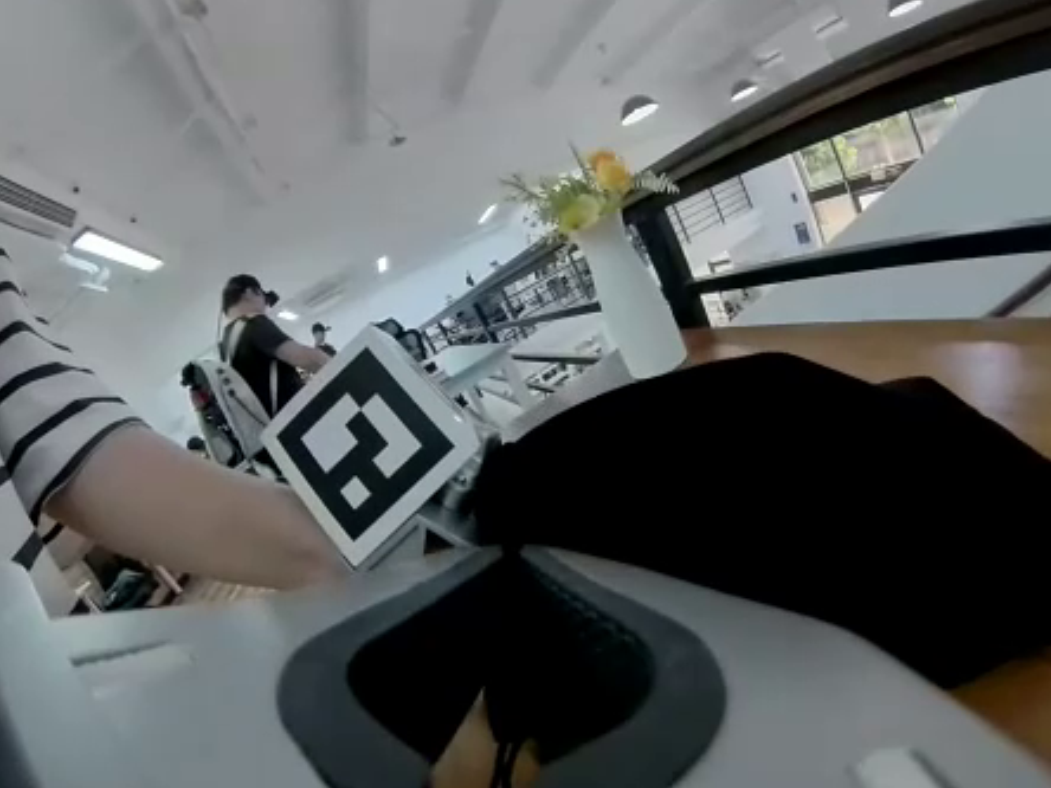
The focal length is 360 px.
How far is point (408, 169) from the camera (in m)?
3.873
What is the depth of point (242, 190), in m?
3.215
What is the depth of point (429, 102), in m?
3.585
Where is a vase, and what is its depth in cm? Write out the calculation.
Position in the image: (640, 318)
Endpoints: (602, 310), (655, 284)
Size in the image = sqrt((655 - 602)^2 + (310 - 284)^2) = 59 px
True size ≈ 8.5 cm
Distance = focal length * true size / size in the image = 360 * 8.5 / 59 = 51.9 cm
